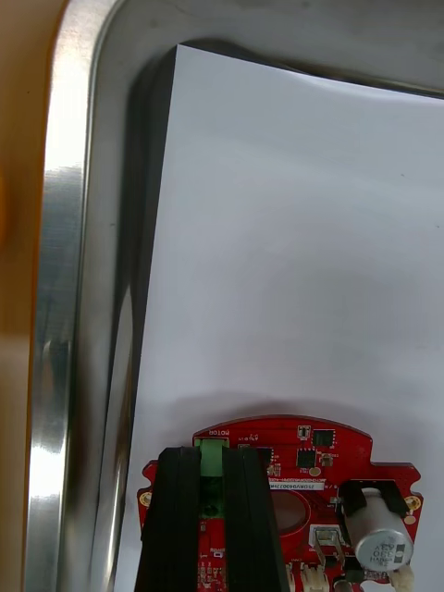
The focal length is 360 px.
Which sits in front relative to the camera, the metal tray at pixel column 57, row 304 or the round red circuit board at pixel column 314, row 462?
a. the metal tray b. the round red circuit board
a.
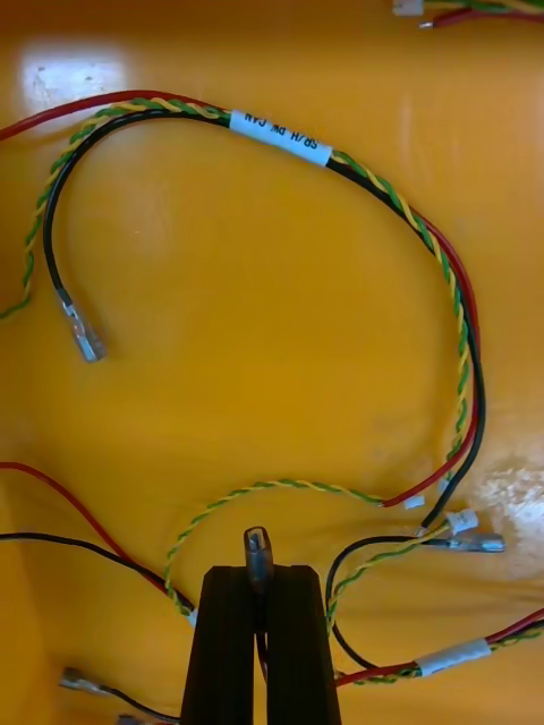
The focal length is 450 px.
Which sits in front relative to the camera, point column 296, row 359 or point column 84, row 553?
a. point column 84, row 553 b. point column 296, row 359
b.
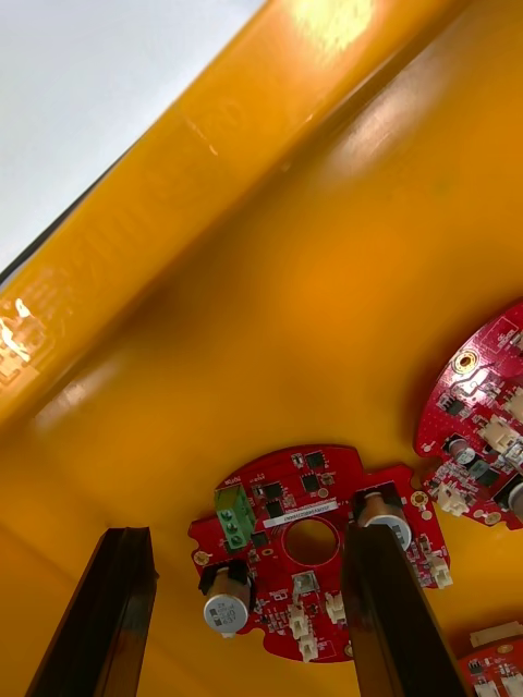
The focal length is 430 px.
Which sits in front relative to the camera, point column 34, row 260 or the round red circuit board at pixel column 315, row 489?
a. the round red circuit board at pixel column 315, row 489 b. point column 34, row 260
b.
